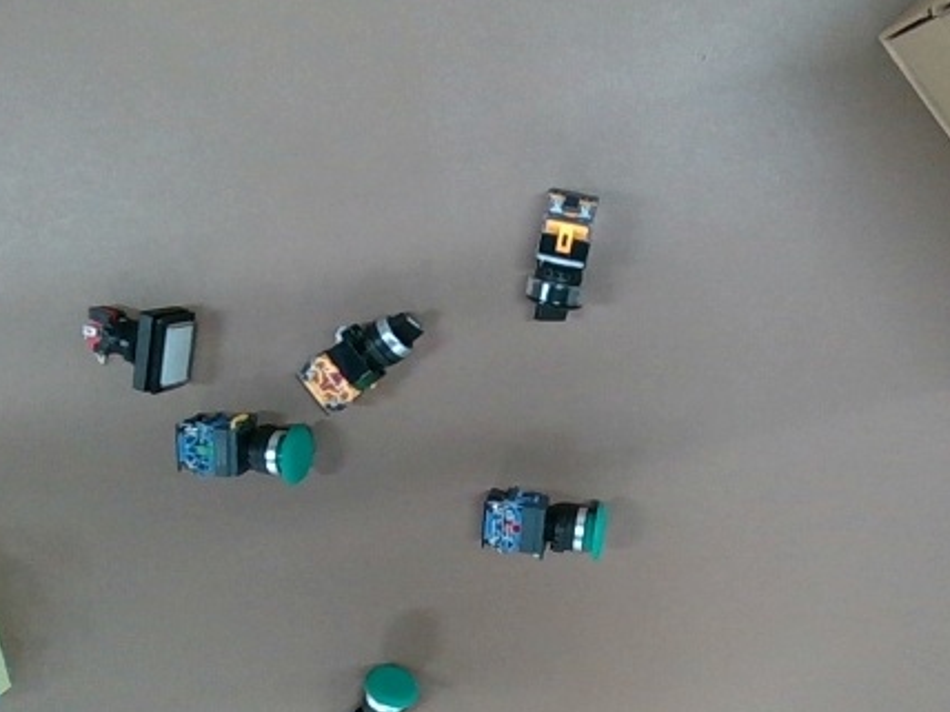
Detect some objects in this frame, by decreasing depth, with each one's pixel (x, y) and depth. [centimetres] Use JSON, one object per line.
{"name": "small blue electronic component", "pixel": [516, 520], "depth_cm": 54.9}
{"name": "small blue electronic component", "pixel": [207, 444], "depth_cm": 53.8}

